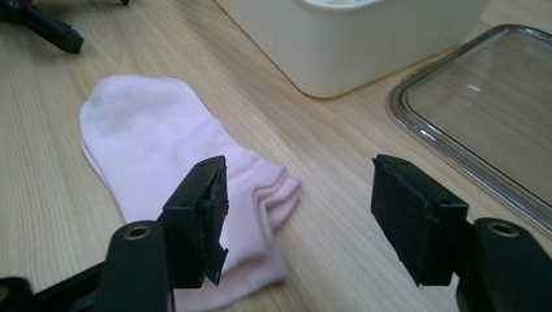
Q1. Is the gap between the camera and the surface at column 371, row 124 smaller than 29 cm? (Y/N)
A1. Y

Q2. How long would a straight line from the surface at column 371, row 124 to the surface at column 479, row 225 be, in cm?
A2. 15.3 cm

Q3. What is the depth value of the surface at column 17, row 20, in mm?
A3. 238 mm

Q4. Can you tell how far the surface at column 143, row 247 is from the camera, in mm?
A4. 61 mm

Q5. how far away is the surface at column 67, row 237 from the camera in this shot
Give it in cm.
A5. 16.0 cm

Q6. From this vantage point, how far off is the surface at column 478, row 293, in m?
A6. 0.062 m

